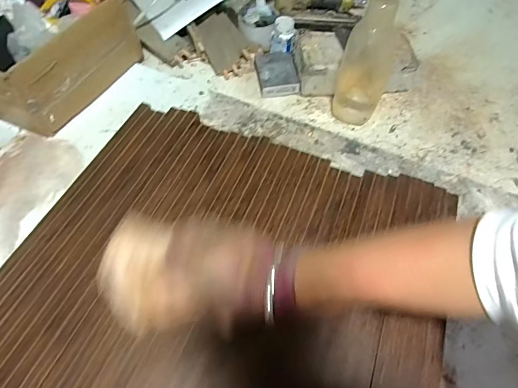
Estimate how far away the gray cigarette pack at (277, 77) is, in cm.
63.6
